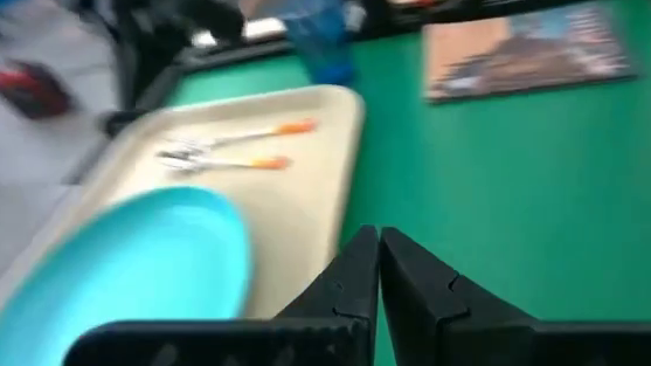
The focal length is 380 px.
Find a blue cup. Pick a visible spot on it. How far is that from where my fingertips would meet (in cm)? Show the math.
Where the fingertips would meet: pixel (379, 241), depth ≈ 11.0 cm
Blue cup: pixel (311, 15), depth ≈ 44.6 cm
Ahead = object depth - fingertip depth = 44.6 - 11.0 = 33.6 cm
Right of the fingertips ≈ -4.9 cm
Down from the fingertips ≈ -20.8 cm
Straight-line distance = √(ahead² + right² + down²) = √(33.6² + (-4.9)² + (-20.8)²) = 39.8 cm
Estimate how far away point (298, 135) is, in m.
0.47
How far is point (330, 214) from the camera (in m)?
0.34
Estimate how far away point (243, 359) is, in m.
0.04
